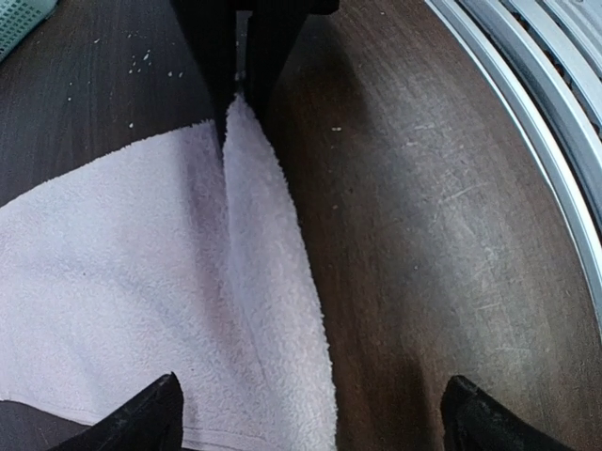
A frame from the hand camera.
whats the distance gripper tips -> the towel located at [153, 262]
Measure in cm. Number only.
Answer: 10.1
